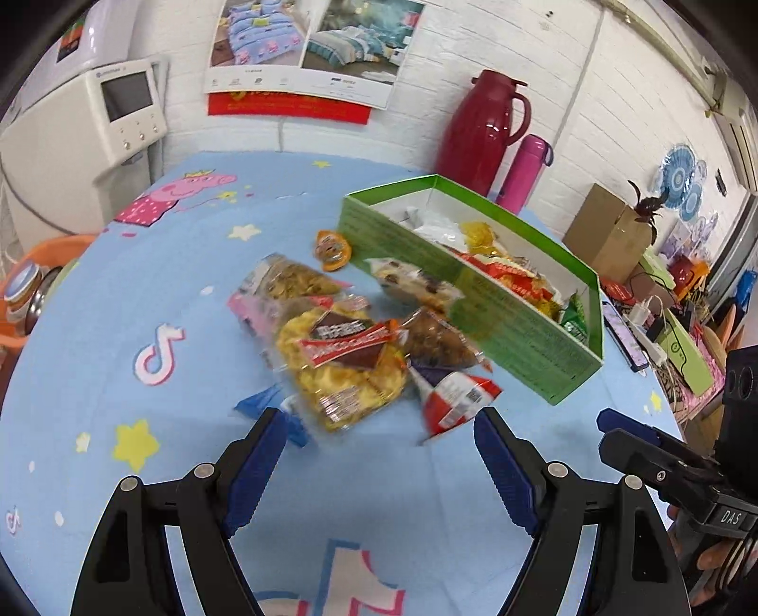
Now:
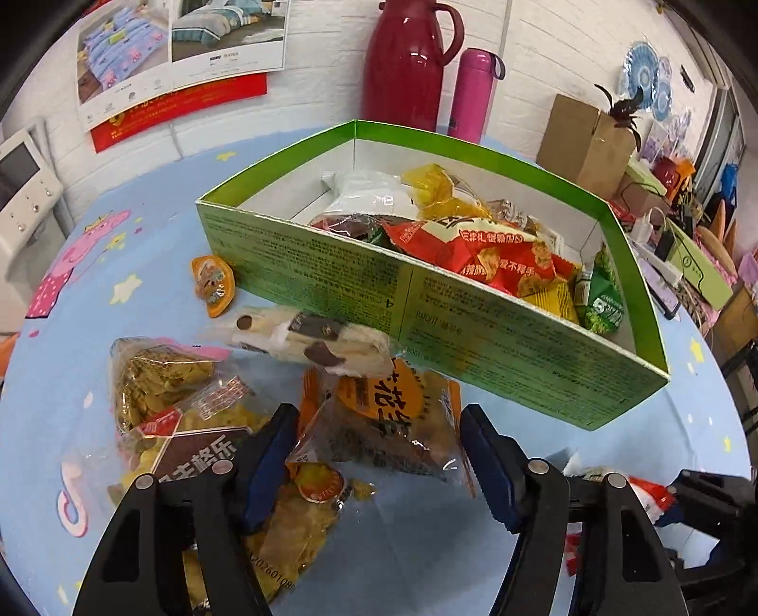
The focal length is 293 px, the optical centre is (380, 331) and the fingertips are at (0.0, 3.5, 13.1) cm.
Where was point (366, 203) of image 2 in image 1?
[438, 236]
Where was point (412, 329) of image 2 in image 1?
[458, 306]
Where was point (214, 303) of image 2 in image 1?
[331, 262]
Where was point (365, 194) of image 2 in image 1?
[438, 230]
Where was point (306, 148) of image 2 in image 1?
[404, 186]
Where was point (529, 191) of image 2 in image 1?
[544, 255]
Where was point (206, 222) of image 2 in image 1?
[346, 211]
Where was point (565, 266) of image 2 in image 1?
[549, 295]
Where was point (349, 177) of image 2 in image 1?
[428, 215]
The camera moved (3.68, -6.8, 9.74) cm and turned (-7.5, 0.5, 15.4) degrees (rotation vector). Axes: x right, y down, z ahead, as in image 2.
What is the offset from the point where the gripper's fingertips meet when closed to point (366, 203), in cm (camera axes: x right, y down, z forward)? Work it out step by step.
Same point in image 1: (438, 236)
Lens distortion: too large to triangulate
Depth by eye ≈ 20.0 cm
Right of the camera ≈ -1.0 cm
Down from the camera ≈ -9.4 cm
Offset = (right, down, depth) − fingertips = (-1.0, -9.4, 20.0) − (0.0, 3.5, 13.1) = (-1.0, -12.9, 6.9) cm
Between the fingers? no
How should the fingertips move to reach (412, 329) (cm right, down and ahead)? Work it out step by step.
Same point in image 1: (458, 306)
Lens distortion: small
Without the rotation = (458, 306) rotated by (7.5, -0.5, -15.4) degrees = (442, 247)
Shift in y = 247 − 329 = -82 px
Pixels from centre = 247 − 331 = -84 px
Depth = (focal length × move down − pixels from centre × move ahead) / shift = (293 × (-6.8) − (-84) × 9.74) / (-82) = (-1992.4 − (-818.16)) / (-82) = -1174.24 / (-82) = 14.3 cm
Right of the camera = (x − centre x) × depth / focal length = (412 − 380) × 14.3 / 293 = 1.6 cm
Down from the camera = (y − centre y) × depth / focal length = (329 − 331) × 14.3 / 293 = -0.1 cm
Offset = (right, down, depth) − fingertips = (1.6, -0.1, 14.3) − (0.0, 3.5, 13.1) = (1.6, -3.6, 1.2) cm
Between the fingers? no
